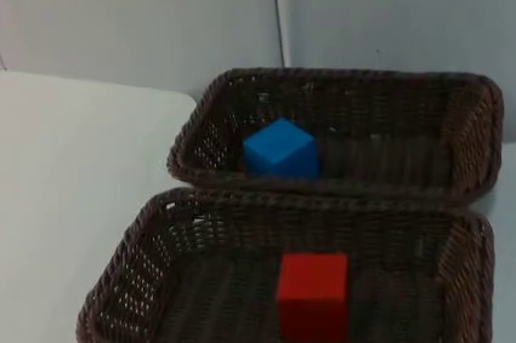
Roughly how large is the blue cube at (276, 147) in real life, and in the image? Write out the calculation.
Real size: about 6.5 cm
Endpoints: (244, 146), (315, 150)
Apparent size = sqrt((315 - 244)^2 + (150 - 146)^2) = 71 px
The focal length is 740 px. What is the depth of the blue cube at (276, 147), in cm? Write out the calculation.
Depth = focal length * real size / apparent size = 740 * 6.5 / 71 = 67.7 cm
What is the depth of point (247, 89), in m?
0.767
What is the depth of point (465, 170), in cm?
66.4
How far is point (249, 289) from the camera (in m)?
0.611
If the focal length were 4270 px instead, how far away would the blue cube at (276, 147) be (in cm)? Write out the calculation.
Depth = focal length * real size / apparent size = 4270 * 6.5 / 71 = 390.9 cm
